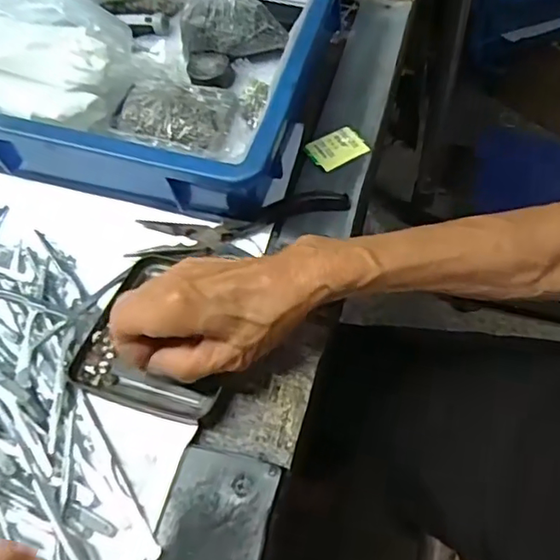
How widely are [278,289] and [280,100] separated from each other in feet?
0.48

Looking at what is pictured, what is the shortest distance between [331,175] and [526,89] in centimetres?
109.2

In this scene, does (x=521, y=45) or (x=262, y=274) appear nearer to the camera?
(x=262, y=274)

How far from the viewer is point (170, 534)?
1.030ft

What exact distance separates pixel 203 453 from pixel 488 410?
0.23 metres

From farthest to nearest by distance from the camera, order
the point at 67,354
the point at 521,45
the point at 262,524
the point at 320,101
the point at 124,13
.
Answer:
the point at 521,45 → the point at 124,13 → the point at 320,101 → the point at 67,354 → the point at 262,524

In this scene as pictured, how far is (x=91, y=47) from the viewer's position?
0.44m

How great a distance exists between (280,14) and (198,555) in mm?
461

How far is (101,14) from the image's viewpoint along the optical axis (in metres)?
0.45

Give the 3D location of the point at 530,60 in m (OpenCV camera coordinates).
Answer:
(0.588, -0.512, 1.213)

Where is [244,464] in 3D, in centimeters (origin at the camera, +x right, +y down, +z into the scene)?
(-1.7, 9.8, 32.9)

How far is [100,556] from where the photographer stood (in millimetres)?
317

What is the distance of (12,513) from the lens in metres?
0.33

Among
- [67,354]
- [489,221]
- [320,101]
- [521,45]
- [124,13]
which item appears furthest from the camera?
[521,45]

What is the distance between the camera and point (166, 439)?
35.0cm

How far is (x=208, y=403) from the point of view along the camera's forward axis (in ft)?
1.17

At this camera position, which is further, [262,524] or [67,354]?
[67,354]

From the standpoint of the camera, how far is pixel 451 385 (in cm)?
45.3

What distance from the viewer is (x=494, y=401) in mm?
443

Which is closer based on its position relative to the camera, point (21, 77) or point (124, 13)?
point (21, 77)

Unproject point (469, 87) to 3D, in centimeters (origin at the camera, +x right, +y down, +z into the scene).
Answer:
(45.9, -46.6, 127.9)

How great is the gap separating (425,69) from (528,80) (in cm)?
29.0

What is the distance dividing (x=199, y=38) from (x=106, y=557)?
397 mm
